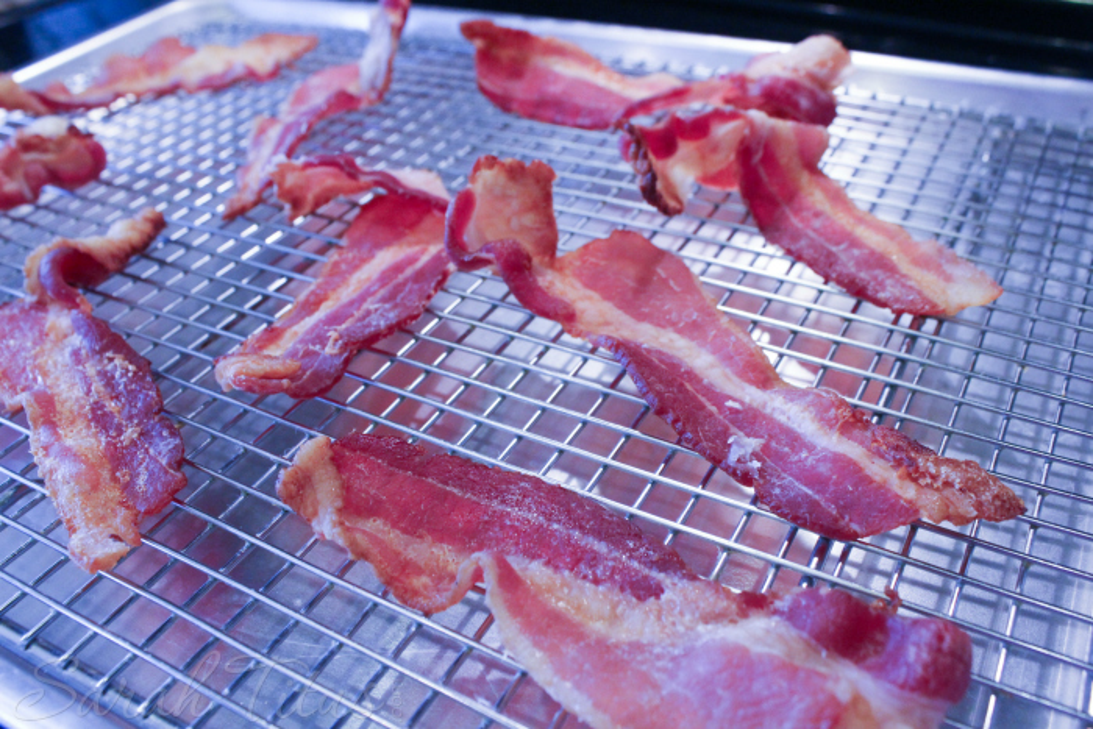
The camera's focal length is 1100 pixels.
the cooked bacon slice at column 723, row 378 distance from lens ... 26 centimetres
